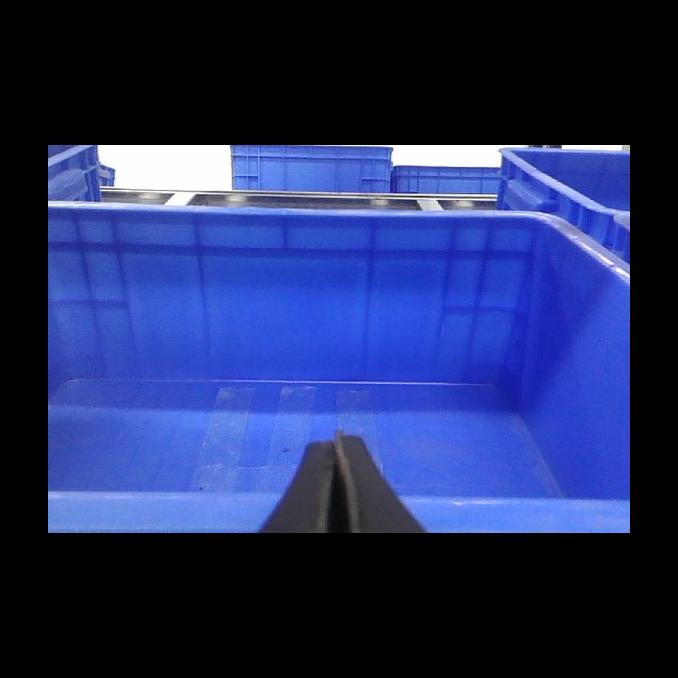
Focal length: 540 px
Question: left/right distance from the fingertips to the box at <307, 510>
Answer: 0.5 cm to the left

